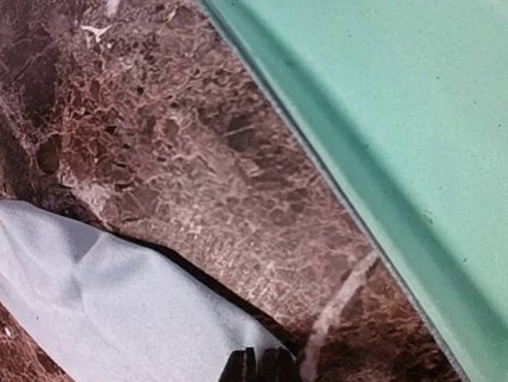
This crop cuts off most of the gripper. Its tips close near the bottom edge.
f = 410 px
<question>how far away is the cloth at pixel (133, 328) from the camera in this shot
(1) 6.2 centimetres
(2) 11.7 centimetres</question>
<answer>2</answer>
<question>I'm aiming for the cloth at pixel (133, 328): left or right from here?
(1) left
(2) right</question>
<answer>1</answer>
